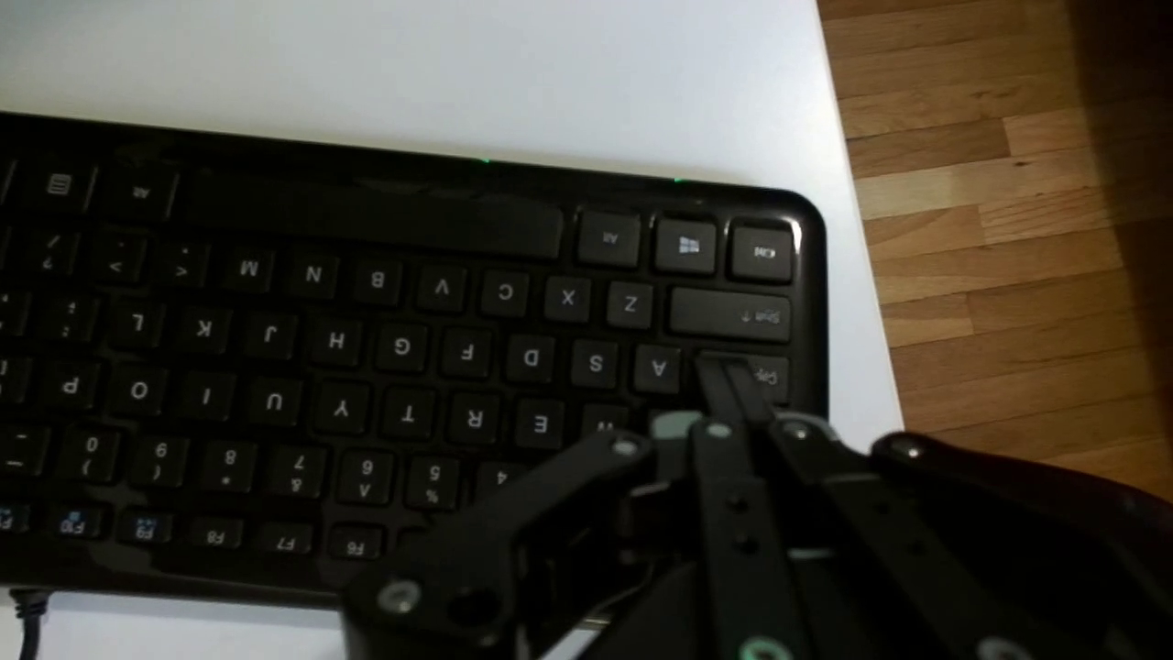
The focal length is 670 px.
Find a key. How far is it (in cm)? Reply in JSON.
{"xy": [368, 466], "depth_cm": 19.0}
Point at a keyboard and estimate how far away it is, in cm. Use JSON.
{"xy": [323, 328], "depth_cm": 19.6}
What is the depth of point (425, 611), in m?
0.083
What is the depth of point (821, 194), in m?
0.229
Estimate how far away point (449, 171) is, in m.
0.212
